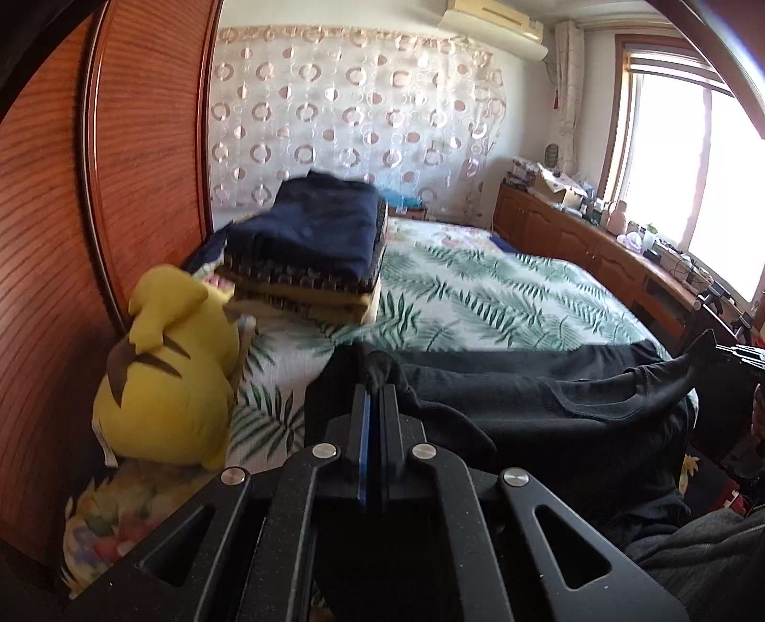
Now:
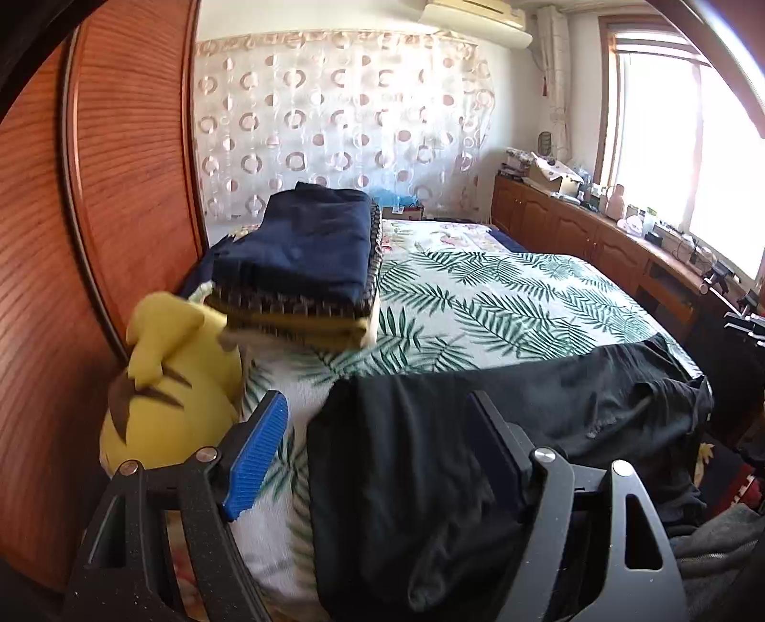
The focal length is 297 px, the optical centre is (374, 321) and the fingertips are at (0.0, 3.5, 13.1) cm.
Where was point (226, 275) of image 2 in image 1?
[239, 245]
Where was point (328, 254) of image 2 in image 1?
[335, 235]
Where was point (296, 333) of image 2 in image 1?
[301, 305]
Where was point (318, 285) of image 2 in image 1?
[326, 260]
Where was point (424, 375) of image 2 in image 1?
[419, 353]
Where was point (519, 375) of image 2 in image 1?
[511, 360]
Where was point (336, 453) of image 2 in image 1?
[333, 416]
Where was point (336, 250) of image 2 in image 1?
[344, 232]
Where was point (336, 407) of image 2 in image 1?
[336, 373]
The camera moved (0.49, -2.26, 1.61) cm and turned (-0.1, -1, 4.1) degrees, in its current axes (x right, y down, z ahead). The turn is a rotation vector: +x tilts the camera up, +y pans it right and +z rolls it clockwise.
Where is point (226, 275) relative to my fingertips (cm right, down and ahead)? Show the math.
In image 1: (239, 245)
Lens distortion: too large to triangulate
Depth ≈ 24.2 cm
Right of the camera ≈ -13.3 cm
Down from the camera ≈ -4.1 cm
From the fingertips = (right, down, depth) − fingertips = (-13.3, -4.1, 24.2) − (0.0, 3.5, 13.1) = (-13.3, -7.6, 11.1) cm
Between the fingers? no
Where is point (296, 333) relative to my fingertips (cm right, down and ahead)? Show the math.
In image 1: (301, 305)
Lens distortion: small
Without the rotation = (301, 305) rotated by (0.1, 1, -4.1) degrees = (305, 310)
Parallax in y = 310 − 333 = -23 px
Pixels from centre = 310 − 321 = -11 px
Depth = (focal length × move down − pixels from centre × move ahead) ÷ parallax = (297 × (-2.26) − (-11) × 1.61) ÷ (-23) = (-671.22 − (-17.71)) ÷ (-23) = -653.51 ÷ (-23) = 28.4 cm
Right of the camera = (x − centre x) × depth ÷ focal length = (296 − 374) × 28.4 ÷ 297 = -7.5 cm
Down from the camera = (y − centre y) × depth ÷ focal length = (333 − 321) × 28.4 ÷ 297 = 1.1 cm
From the fingertips = (right, down, depth) − fingertips = (-7.5, 1.1, 28.4) − (0.0, 3.5, 13.1) = (-7.5, -2.4, 15.3) cm
Between the fingers? no
